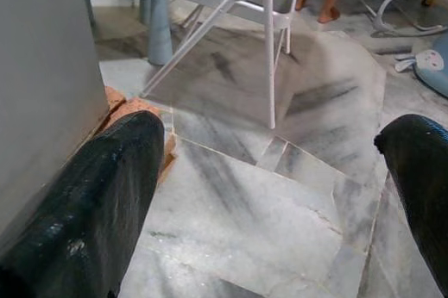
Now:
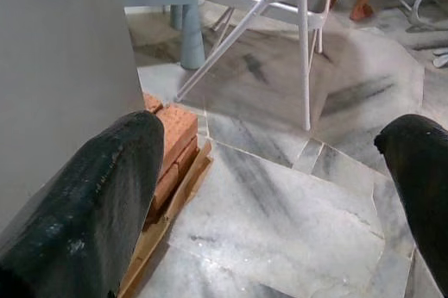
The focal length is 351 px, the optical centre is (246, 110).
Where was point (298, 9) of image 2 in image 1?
[263, 9]
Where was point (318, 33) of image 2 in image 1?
[286, 33]
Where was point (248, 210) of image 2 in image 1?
[210, 206]
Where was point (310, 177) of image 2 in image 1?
[273, 175]
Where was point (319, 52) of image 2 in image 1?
[287, 53]
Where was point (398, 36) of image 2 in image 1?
[363, 40]
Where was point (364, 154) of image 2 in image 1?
[326, 153]
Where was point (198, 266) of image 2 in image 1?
[157, 262]
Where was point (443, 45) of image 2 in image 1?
[404, 50]
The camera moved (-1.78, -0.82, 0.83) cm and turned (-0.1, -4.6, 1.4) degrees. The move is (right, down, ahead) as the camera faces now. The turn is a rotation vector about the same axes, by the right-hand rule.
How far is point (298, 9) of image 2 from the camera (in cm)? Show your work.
In image 1: (263, 9)
Lens distortion: small
With the camera's turn undone = (263, 9) rotated by (0.1, 4.6, -1.4) degrees = (289, 7)
Disparity in x = 289 - 298 = -9 px, too small to triangulate
Estimated depth ~ 81.1 cm
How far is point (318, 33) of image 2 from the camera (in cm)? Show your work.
In image 1: (286, 33)
Lens distortion: small
With the camera's turn undone = (286, 33) rotated by (0.1, 4.6, -1.4) degrees = (313, 30)
Disparity in x = 313 - 318 = -5 px, too small to triangulate
Estimated depth ~ 132.4 cm
